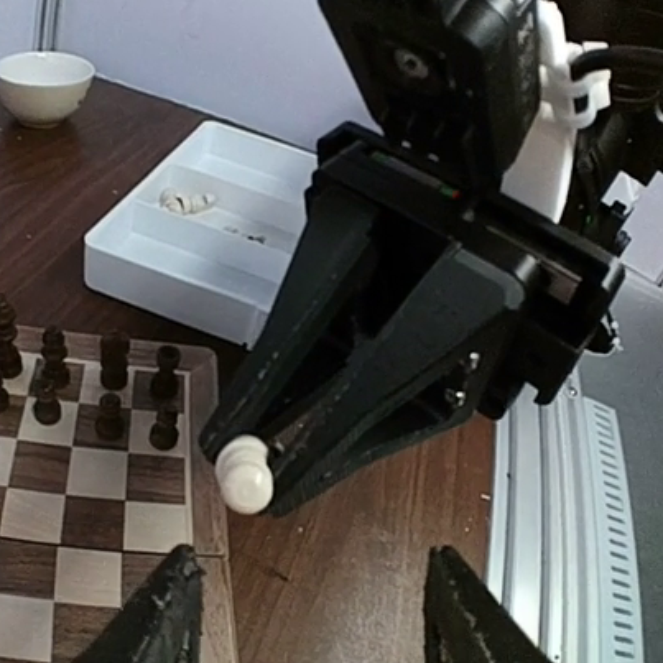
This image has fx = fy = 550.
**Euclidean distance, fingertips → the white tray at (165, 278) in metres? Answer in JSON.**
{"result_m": 0.303}

